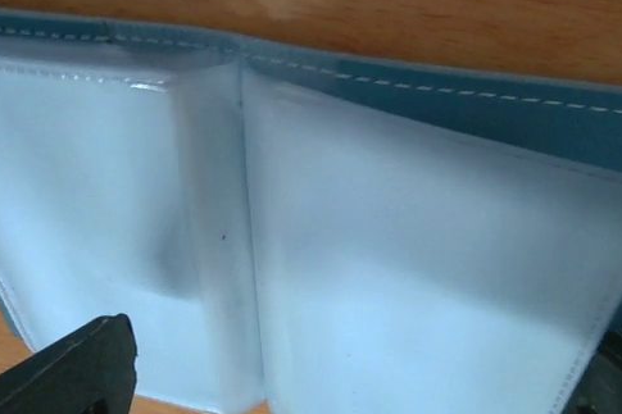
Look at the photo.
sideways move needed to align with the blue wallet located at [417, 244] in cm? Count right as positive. +1.2
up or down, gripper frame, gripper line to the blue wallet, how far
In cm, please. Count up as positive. +2.6
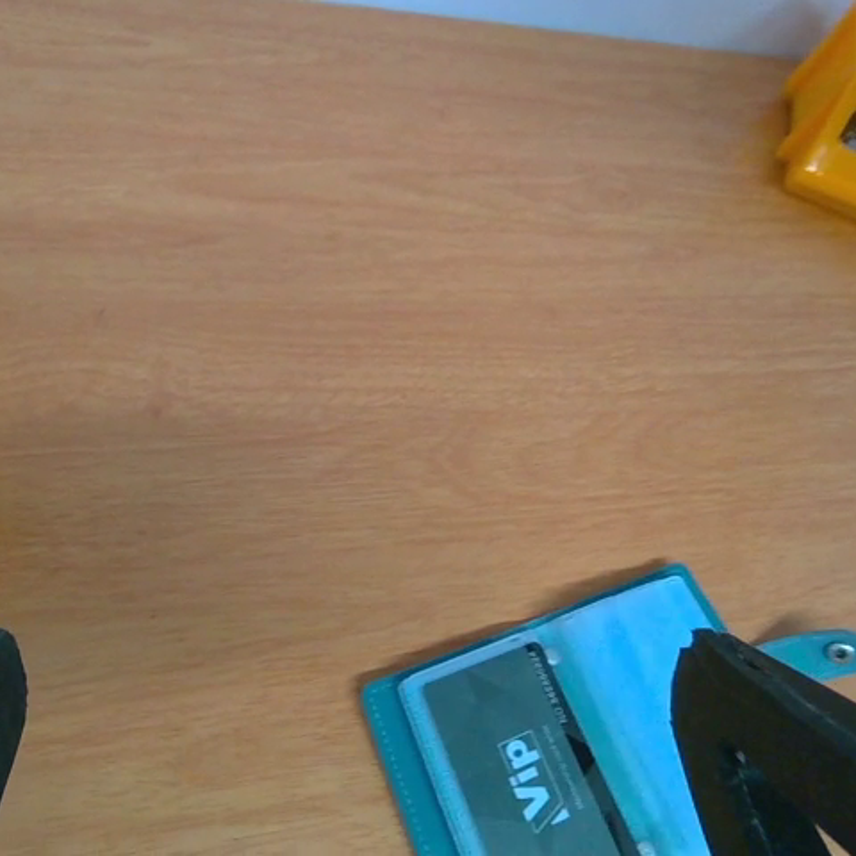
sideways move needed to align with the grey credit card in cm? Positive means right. +6.0
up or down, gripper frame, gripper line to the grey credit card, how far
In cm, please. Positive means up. -14.7
